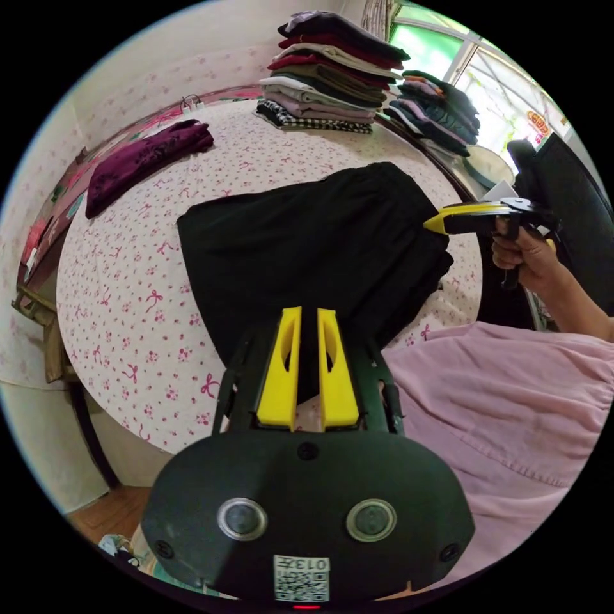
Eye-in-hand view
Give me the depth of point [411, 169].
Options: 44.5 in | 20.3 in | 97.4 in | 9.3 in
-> 20.3 in
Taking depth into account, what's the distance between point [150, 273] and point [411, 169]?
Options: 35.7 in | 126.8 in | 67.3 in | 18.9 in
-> 35.7 in
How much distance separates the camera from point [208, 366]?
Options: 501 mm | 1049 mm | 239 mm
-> 239 mm
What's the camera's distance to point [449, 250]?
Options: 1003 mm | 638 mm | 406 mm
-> 406 mm
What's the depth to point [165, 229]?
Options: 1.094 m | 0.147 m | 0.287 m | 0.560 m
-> 0.287 m
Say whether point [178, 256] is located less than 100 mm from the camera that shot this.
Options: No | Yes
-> No
